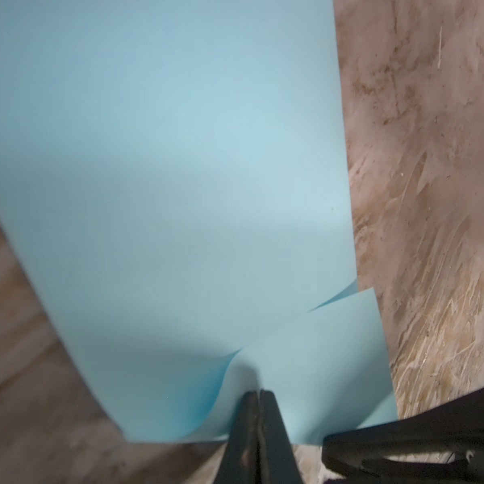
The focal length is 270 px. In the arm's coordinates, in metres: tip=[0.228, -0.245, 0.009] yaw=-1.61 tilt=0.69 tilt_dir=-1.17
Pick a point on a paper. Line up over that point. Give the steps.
Paper: at (145, 123)
Going straight down, the gripper lands at: (250, 405)
Gap right in the picture ≈ -0.030 m
Gap up in the picture ≈ 0.083 m
Picture right, in the arm's axes = (cos(yaw), sin(yaw)) = (cos(-1.61), sin(-1.61)) = (-0.039, -0.999)
Picture up, in the arm's axes = (-sin(yaw), cos(yaw)) = (0.999, -0.039)
Move = gap right × picture right + gap up × picture up = -0.030 × (-0.039, -0.999) + 0.083 × (0.999, -0.039) = (0.084, 0.027) m
Target = tip + move = (0.228, -0.245) + (0.084, 0.027) = (0.312, -0.218) m
Length of the move = √(0.084² + 0.027²) = 0.088 m
Lined up to begin with (within 0.02 m)? 0.088 ≥ 0.02, so no
